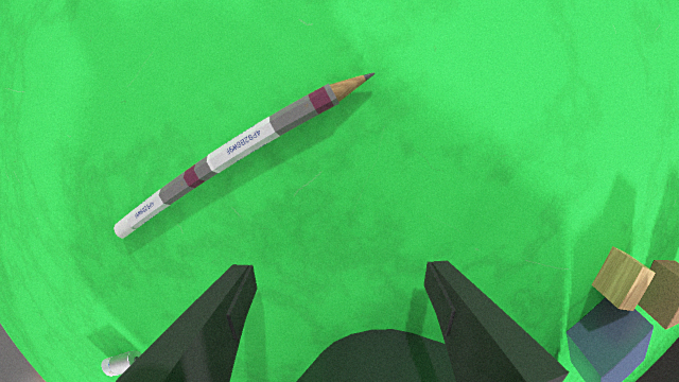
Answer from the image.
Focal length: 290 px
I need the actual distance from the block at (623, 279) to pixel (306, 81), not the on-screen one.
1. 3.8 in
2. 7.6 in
2.
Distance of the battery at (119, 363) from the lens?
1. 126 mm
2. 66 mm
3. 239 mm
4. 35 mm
1.
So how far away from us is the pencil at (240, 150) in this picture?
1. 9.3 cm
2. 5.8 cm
1.
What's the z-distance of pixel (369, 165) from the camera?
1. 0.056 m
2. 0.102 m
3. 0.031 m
2.
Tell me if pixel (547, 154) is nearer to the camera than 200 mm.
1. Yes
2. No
1.
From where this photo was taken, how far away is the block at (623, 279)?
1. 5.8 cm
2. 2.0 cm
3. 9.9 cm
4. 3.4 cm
3.
